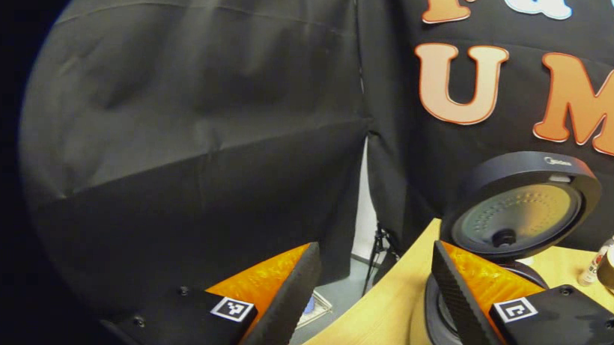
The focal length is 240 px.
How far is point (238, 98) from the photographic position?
0.55m

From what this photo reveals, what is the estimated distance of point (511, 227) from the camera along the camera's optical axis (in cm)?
25.8

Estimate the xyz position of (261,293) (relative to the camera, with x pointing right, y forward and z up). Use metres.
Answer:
(-0.025, 0.097, -0.063)

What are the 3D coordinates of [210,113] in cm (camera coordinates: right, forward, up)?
(-22.2, 49.1, 13.8)

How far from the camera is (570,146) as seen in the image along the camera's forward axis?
36.3 cm

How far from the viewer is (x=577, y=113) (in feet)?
1.03

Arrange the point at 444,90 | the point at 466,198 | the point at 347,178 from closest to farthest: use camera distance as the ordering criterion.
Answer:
the point at 466,198, the point at 444,90, the point at 347,178

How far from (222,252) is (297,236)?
0.36 m

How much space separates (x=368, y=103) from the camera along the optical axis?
0.97m

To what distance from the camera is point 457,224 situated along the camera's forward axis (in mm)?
278

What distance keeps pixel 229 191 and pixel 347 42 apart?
0.78 m

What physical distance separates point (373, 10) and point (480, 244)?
3.566 ft

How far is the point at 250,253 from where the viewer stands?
2.302ft

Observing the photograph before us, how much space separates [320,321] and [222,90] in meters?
1.37

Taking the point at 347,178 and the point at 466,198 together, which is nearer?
the point at 466,198

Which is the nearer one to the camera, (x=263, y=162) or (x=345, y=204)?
(x=263, y=162)

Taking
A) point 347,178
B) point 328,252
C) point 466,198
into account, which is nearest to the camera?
point 466,198

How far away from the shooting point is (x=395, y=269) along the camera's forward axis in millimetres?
559

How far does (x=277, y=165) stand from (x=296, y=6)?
58.2cm

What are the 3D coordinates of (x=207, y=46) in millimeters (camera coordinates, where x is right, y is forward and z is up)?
(-251, 445, 307)

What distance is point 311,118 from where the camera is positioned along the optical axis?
770 mm

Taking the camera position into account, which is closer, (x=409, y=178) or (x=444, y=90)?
(x=444, y=90)

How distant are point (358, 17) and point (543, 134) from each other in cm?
92.8
